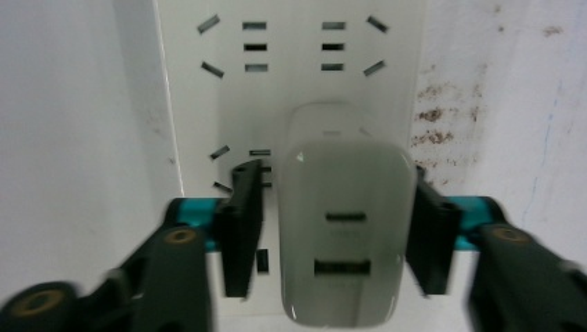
Between the charger at (342,234) and the surface at (524,217), the more distant from the lens is the surface at (524,217).
Between the surface at (157,190) and the surface at (144,43), the more distant from the lens is the surface at (157,190).
Between the strip at (291,83) and the surface at (182,220), the more distant from the lens is the strip at (291,83).
Between the surface at (122,126) and the surface at (302,242), the more distant from the lens is the surface at (122,126).
Straight-line distance, the strip at (291,83) to the charger at (342,234): 5.4 cm.
